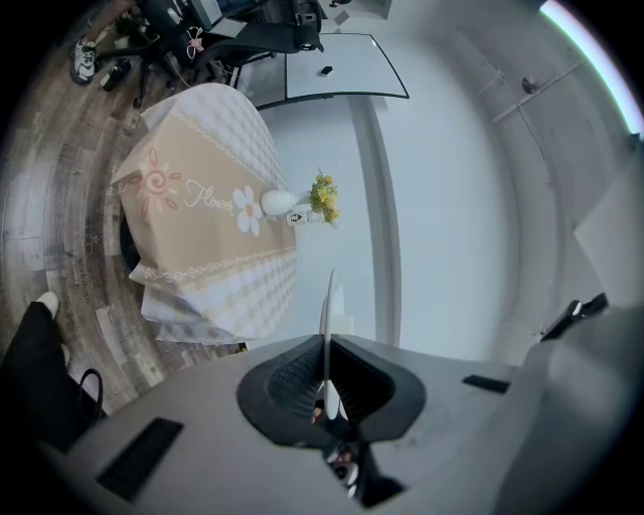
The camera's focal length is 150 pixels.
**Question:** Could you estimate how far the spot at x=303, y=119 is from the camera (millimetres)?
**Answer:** Roughly 1021 millimetres

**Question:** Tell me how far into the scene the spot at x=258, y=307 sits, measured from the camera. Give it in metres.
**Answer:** Roughly 0.434 metres

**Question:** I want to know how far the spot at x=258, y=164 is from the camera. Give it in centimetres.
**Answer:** Roughly 51.6 centimetres

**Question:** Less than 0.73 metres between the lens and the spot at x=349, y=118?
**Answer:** No

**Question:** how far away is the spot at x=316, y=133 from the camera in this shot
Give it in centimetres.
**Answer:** Roughly 103.0 centimetres

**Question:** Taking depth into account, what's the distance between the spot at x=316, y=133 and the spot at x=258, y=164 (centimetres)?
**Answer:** Roughly 84.9 centimetres

